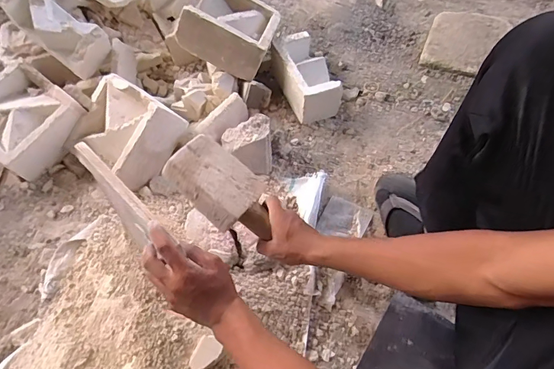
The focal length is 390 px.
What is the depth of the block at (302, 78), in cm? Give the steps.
Edges: (281, 34), (328, 119)
Physical size ≈ 23.7 cm
Size in pixels = √((328 - 281)² + (119 - 34)²) = 97 px
Depth = focal length · physical size / size in pixels = 390 · 23.7 / 97 = 95.3 cm
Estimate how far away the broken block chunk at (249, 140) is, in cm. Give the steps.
Edges: (257, 113), (257, 175)
Physical size ≈ 13.9 cm
Size in pixels = 175 - 113 = 62 px
Depth = focal length · physical size / size in pixels = 390 · 13.9 / 62 = 87.4 cm
